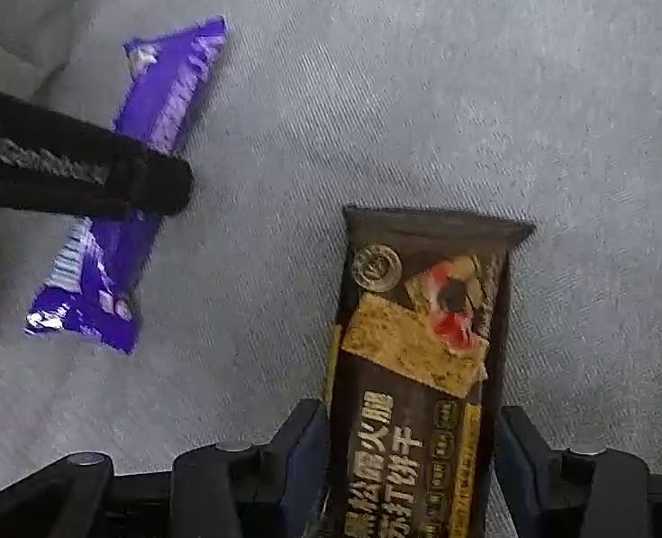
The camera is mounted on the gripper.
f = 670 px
- Verify: the spot at pixel column 129, row 509 has smaller depth from the camera than the spot at pixel column 459, row 62. Answer in JSON.
- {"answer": true}
- depth from camera for the spot at pixel column 364, row 2
Give it in cm. Answer in JSON.
- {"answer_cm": 23.7}
- Can you tell how far the spot at pixel column 262, row 359 is from the camera (cm)? Answer in JSON.
- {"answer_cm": 19.1}
- How far would I have to move to get from the spot at pixel column 129, row 509 to the spot at pixel column 364, row 2 in a straight line (cm)? Answer in JSON.
- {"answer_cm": 20.3}
- Of the spot at pixel column 634, row 224 and the spot at pixel column 38, row 338, which has the smaller depth? Answer in JSON.
- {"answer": "spot at pixel column 634, row 224"}
- What's the length of the vector from the spot at pixel column 262, row 359 to the spot at pixel column 465, row 178 (cm)? Answer in JSON.
- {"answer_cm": 8.1}
- For this image, determine the depth of the spot at pixel column 465, row 178. Give it in cm. Answer in JSON.
- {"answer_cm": 20.0}
